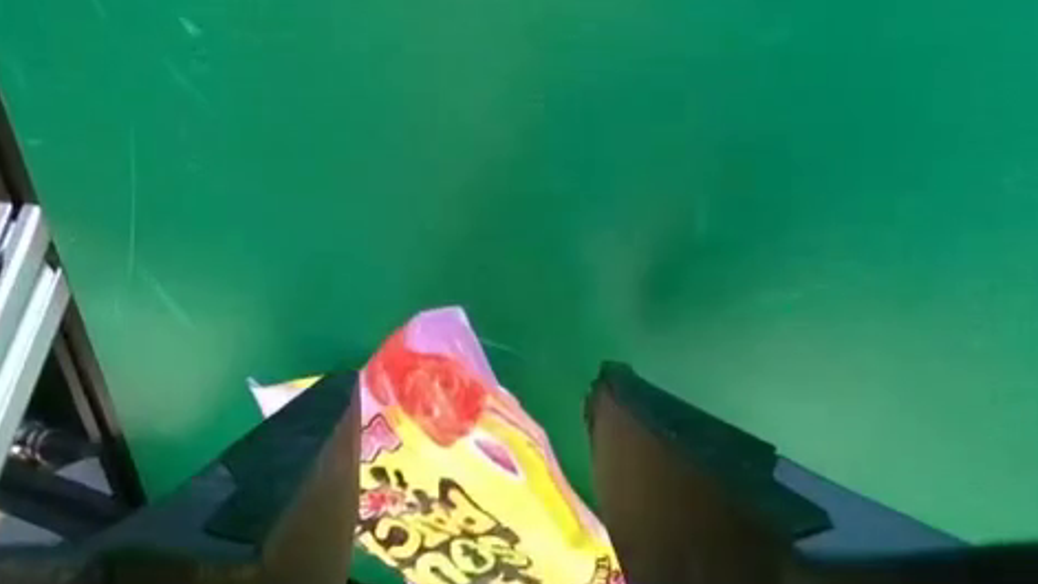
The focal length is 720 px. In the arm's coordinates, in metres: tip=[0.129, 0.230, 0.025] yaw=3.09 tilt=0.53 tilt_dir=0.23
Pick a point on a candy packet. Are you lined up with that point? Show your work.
Candy packet: pixel (472, 477)
Spot straight below the gripper: (538, 325)
Gap right in the image ≈ -0.004 m
Gap up in the image ≈ -0.024 m
Image right, in the arm's axes = (cos(yaw), sin(yaw)) = (cos(3.09), sin(3.09)) = (-0.999, 0.052)
Image up, in the arm's axes = (-sin(yaw), cos(yaw)) = (-0.052, -0.999)
Move = gap right × image right + gap up × image up = -0.004 × (-0.999, 0.052) + (-0.024) × (-0.052, -0.999) = (0.005, 0.024) m
Goal = tip + move = (0.129, 0.230) + (0.005, 0.024) = (0.134, 0.254) m
Length of the move = √(0.005² + 0.024²) = 0.025 m
Lined up (within 0.02 m)? 0.025 ≥ 0.02, so no
